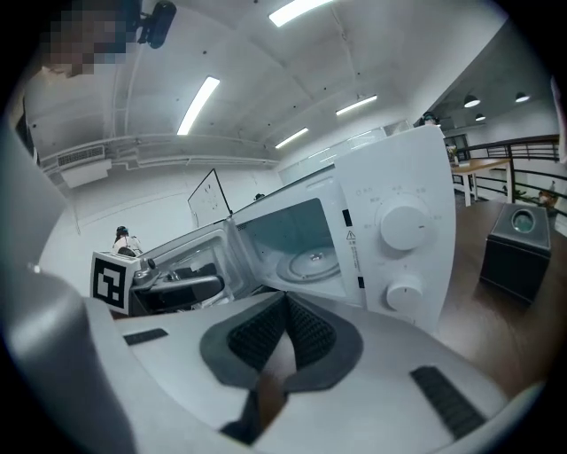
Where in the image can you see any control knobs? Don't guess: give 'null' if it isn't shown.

x=405, y=225

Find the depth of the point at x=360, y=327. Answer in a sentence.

Relative to the camera, the point at x=360, y=327 sits at a depth of 0.05 m.

